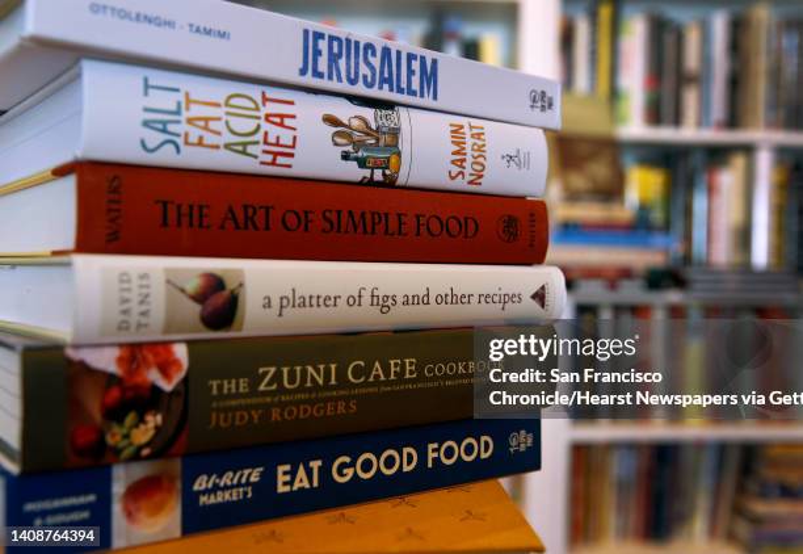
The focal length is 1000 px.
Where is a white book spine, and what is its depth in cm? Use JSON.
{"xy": [297, 298], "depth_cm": 50.7}
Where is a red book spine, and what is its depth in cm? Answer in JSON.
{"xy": [298, 218], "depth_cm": 51.5}
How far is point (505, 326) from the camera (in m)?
0.580
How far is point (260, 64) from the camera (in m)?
0.498
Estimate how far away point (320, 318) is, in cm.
51.7
